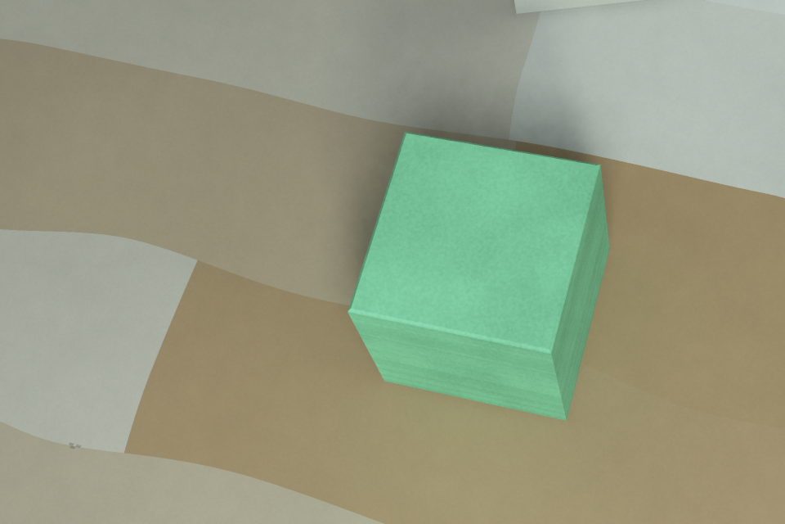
From the lens, the cube at (x=484, y=273) is about 13.0 inches away.
From the lens, the surface at (x=142, y=128) is about 16.5 inches away.
From the lens, the surface at (x=748, y=147) is about 15.1 inches away.
From the lens, the surface at (x=550, y=223) is about 13.1 inches away.
From the lens, the surface at (x=603, y=279) is about 14.8 inches away.
From the lens, the surface at (x=169, y=289) is about 15.6 inches away.
Relative to the camera, the surface at (x=414, y=79) sits at a depth of 16.1 inches.
From the viewpoint of this photo, the surface at (x=285, y=377) is 14.9 inches away.
